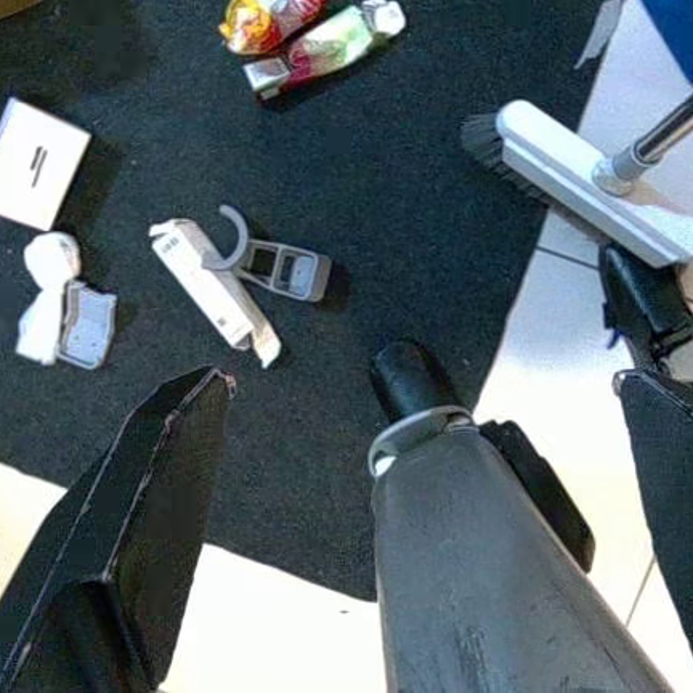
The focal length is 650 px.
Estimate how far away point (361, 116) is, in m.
0.633
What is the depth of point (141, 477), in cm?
7.6
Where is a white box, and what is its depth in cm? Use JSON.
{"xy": [32, 164], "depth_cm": 59.0}
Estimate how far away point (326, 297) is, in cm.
64.8
